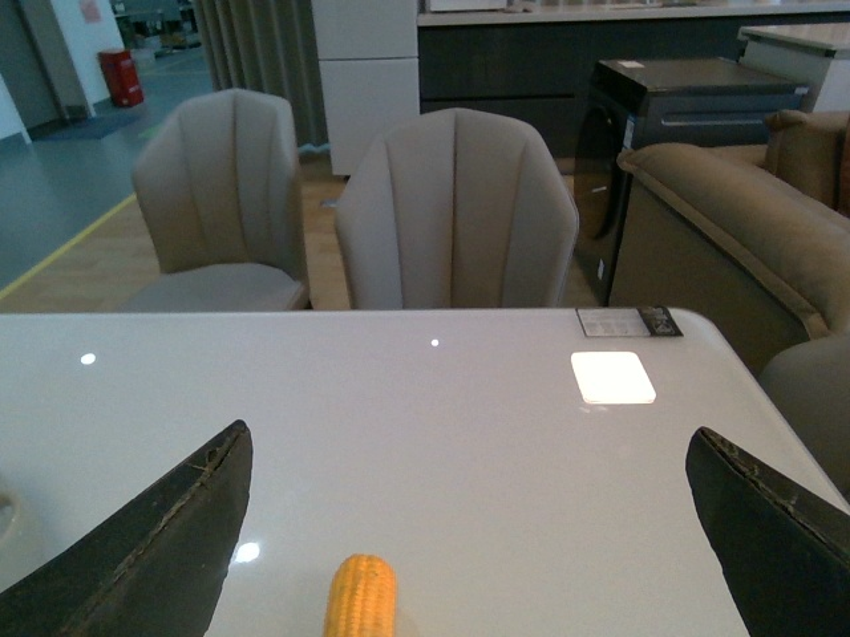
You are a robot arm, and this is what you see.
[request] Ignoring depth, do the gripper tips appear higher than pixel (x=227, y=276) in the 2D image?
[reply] Nope
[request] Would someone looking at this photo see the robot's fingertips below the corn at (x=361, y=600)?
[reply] Nope
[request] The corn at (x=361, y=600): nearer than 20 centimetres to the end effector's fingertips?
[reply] Nope
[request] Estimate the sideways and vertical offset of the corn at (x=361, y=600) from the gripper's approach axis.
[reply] Left by 5.2 centimetres, then down by 27.9 centimetres
